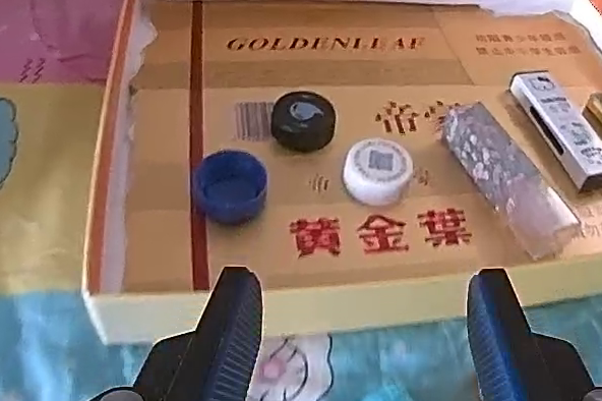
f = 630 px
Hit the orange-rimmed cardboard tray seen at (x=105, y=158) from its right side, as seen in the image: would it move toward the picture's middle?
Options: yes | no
no
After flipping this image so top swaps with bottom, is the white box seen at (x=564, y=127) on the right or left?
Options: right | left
right
